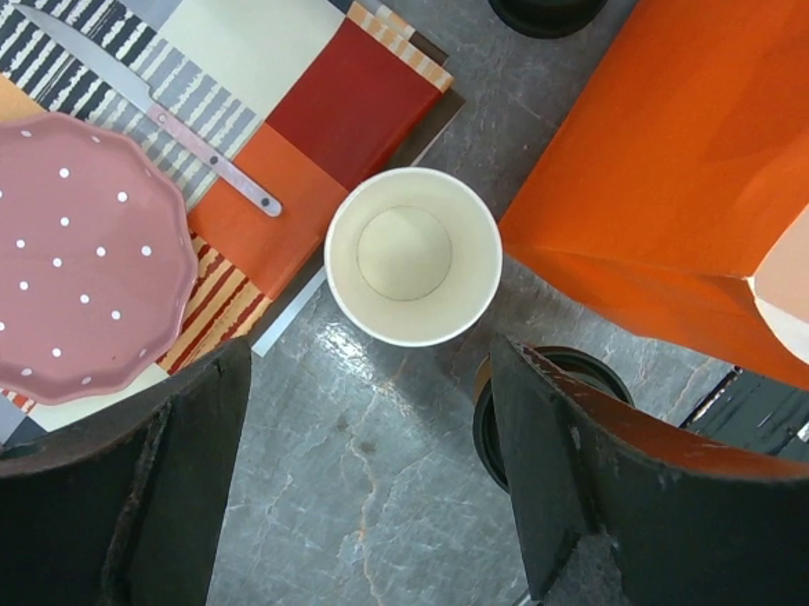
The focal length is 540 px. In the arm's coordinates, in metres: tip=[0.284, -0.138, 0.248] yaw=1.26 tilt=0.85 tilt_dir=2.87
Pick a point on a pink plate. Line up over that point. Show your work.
Pink plate: at (61, 260)
Going straight down, the gripper lands at: (387, 296)
Gap right in the picture: about -0.229 m
Gap up in the picture: about 0.024 m
Picture right, in the arm's axes = (cos(yaw), sin(yaw)) = (cos(1.26), sin(1.26)) = (0.306, 0.952)
Picture up, in the arm's axes = (-sin(yaw), cos(yaw)) = (-0.952, 0.306)
Move = gap right * picture right + gap up * picture up = -0.229 * (0.306, 0.952) + 0.024 * (-0.952, 0.306) = (-0.093, -0.211) m
Goal = tip + move = (0.284, -0.138) + (-0.093, -0.211) = (0.191, -0.349) m
Length of the move = sqrt((-0.093)^2 + (-0.211)^2) = 0.231 m
Lined up before moving (within 0.02 m)? 0.231 >= 0.02, so no
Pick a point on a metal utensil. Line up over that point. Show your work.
Metal utensil: at (101, 61)
Going straight down, the gripper lands at: (387, 296)
Gap right in the picture: about -0.201 m
Gap up in the picture: about 0.163 m
Picture right, in the arm's axes = (cos(yaw), sin(yaw)) = (cos(1.26), sin(1.26)) = (0.306, 0.952)
Picture up, in the arm's axes = (-sin(yaw), cos(yaw)) = (-0.952, 0.306)
Move = gap right * picture right + gap up * picture up = -0.201 * (0.306, 0.952) + 0.163 * (-0.952, 0.306) = (-0.217, -0.141) m
Goal = tip + move = (0.284, -0.138) + (-0.217, -0.141) = (0.067, -0.279) m
Length of the move = sqrt((-0.217)^2 + (-0.141)^2) = 0.259 m
Lined up before moving (within 0.02 m)? 0.259 >= 0.02, so no
